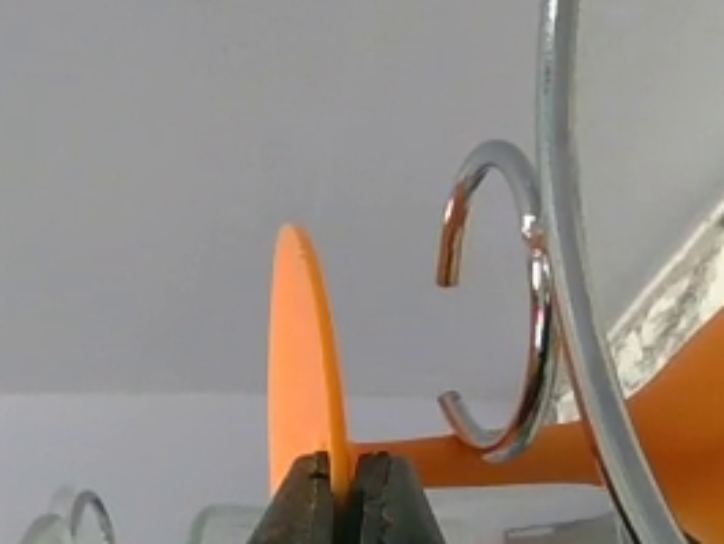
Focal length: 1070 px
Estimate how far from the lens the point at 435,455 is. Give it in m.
0.161 m
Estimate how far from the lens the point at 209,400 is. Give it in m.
0.938 m
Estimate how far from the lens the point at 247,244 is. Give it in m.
0.702 m
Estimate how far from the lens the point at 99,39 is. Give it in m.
0.518 m
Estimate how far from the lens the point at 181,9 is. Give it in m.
0.500 m
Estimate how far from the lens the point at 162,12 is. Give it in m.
0.500 m
